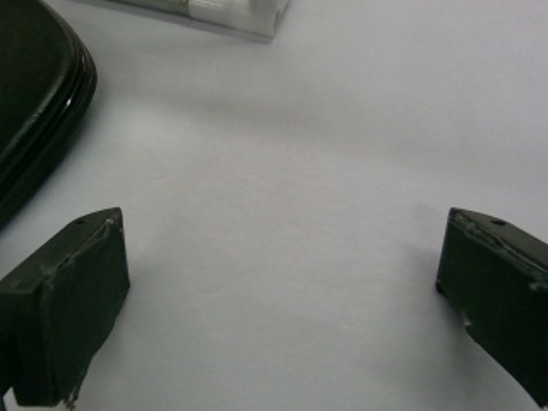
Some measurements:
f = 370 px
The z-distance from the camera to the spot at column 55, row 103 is 116 millimeters.
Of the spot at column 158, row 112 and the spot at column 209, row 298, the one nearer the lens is the spot at column 209, row 298.
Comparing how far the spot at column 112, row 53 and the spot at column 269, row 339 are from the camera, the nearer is the spot at column 269, row 339.
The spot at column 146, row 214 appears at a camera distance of 115 millimeters.
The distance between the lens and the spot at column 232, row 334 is 101 millimeters.
